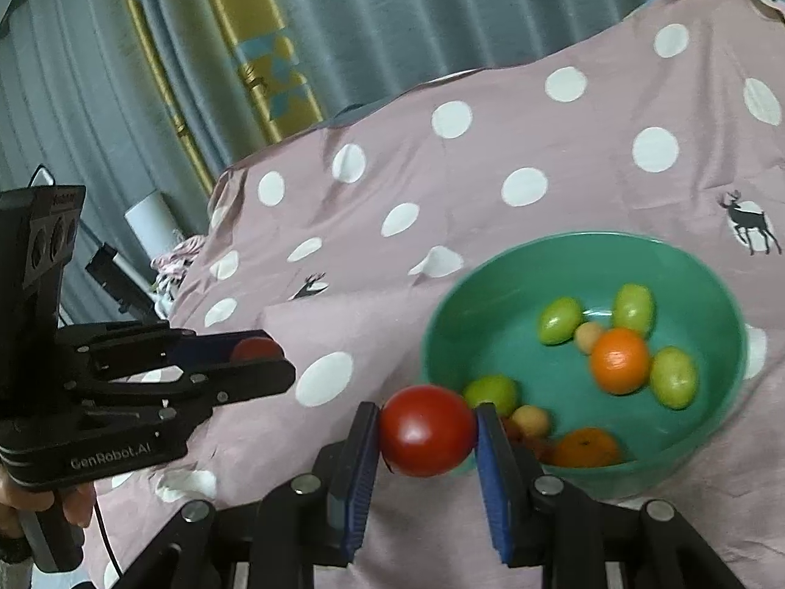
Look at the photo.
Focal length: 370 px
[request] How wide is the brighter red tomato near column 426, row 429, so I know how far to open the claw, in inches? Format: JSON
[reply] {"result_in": 1.1}
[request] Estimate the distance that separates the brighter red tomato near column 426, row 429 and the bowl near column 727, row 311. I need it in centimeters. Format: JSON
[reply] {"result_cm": 19.9}
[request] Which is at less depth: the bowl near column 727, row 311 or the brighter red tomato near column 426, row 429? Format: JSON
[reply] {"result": "brighter red tomato"}
